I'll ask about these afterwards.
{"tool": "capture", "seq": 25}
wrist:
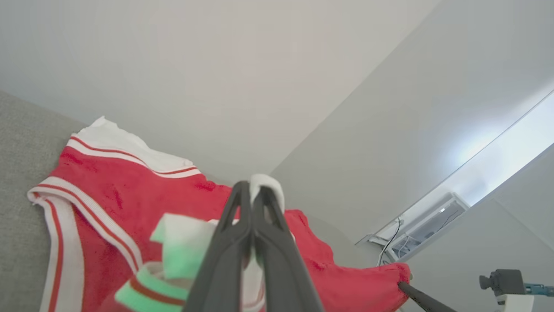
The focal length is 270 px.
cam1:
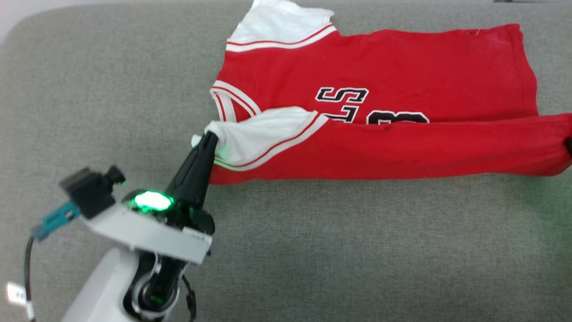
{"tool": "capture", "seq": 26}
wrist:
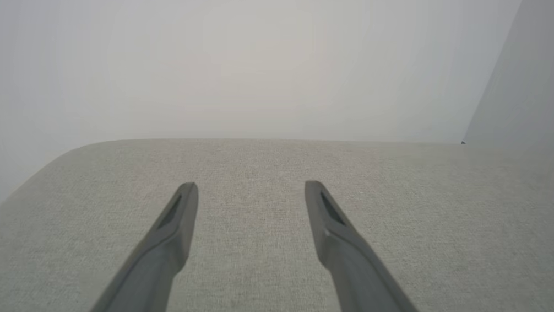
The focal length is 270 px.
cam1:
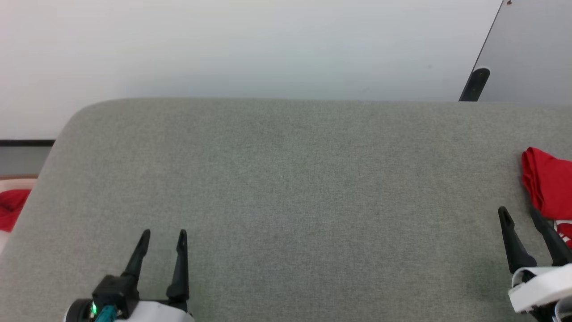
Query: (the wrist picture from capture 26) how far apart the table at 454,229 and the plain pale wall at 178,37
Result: 559 millimeters
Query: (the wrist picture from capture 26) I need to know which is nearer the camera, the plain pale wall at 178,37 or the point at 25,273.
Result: the point at 25,273
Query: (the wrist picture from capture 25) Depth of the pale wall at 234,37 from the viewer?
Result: 476 millimeters
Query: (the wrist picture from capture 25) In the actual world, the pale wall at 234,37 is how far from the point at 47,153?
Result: 355 millimeters
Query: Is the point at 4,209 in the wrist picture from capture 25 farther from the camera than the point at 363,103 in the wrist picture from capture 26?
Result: no
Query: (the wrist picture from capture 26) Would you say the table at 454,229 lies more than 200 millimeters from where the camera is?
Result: yes
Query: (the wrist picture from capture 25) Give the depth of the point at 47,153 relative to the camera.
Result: 228 millimeters
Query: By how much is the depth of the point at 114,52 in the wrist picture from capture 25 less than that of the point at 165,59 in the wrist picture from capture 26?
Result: 148 millimeters
